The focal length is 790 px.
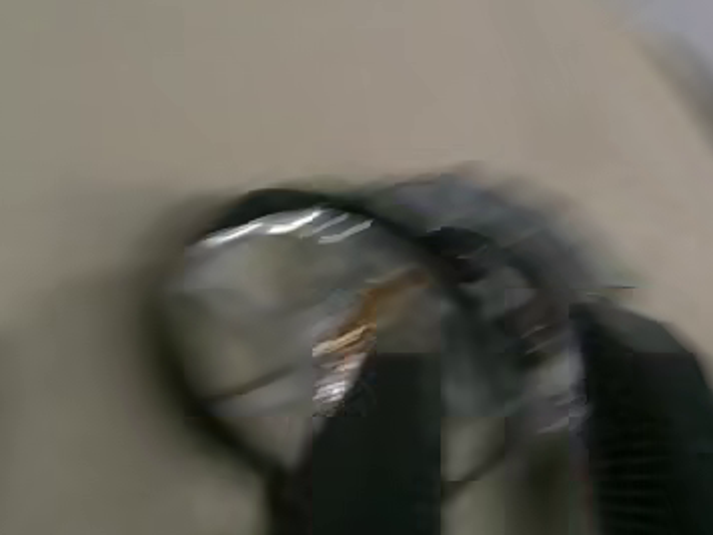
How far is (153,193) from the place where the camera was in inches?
7.21

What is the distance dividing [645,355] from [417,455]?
0.088ft

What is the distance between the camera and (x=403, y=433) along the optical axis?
0.234 ft

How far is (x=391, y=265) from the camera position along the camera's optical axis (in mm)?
180

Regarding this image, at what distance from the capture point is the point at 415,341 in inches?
3.32

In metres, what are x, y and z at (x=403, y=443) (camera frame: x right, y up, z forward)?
(0.004, -0.016, 0.070)

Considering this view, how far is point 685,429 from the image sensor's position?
0.068m

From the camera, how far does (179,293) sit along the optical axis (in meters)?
0.163

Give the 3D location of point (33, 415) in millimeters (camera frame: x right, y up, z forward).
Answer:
(-51, -23, 130)

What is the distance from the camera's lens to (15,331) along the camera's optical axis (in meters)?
0.139

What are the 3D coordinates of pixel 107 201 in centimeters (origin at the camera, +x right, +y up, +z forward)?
(-5.2, 1.4, 17.1)

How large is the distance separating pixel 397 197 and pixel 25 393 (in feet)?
0.326

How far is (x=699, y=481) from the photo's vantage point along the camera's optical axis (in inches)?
2.49

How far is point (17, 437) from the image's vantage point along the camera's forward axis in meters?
0.126
